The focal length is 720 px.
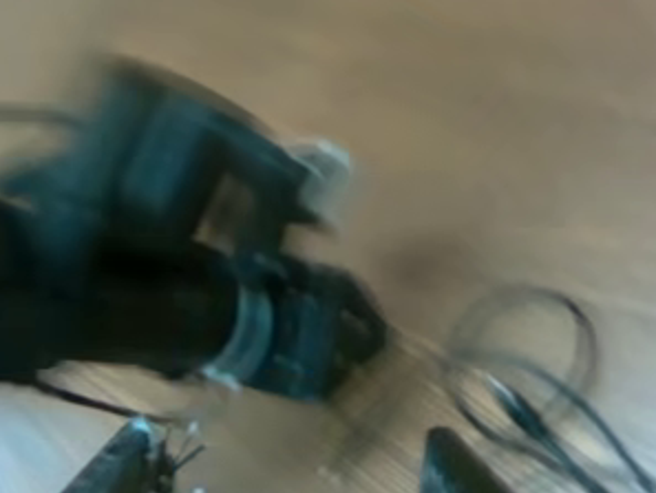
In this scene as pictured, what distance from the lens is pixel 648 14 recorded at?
54.3 centimetres

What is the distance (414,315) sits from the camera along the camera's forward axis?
543 mm

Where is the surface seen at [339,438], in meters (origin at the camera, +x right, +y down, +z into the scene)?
(0.008, 0.139, 0.533)

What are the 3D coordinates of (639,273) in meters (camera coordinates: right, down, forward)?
(0.202, 0.017, 0.473)

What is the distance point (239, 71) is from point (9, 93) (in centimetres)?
33.0

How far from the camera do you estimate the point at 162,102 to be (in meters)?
0.262

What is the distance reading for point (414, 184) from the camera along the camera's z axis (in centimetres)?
59.0

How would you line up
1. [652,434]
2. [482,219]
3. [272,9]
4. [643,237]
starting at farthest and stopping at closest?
[272,9] → [482,219] → [643,237] → [652,434]

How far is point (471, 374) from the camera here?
0.502 meters

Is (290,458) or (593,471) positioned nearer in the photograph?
(593,471)

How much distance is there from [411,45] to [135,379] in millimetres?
397

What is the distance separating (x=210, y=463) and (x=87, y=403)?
0.166m

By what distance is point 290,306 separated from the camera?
0.348 metres

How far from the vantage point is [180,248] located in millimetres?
283

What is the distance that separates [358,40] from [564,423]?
1.322ft

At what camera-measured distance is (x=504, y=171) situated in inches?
21.76

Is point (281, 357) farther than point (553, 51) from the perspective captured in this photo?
No

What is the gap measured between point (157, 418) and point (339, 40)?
0.395 m

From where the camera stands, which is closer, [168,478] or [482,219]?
[482,219]

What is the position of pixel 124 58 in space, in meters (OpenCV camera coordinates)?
(-0.257, -0.238, 0.885)

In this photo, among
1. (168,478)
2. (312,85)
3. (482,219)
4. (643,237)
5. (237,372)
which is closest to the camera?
(237,372)

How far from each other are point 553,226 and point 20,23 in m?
0.689

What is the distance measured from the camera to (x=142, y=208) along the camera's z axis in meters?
0.266
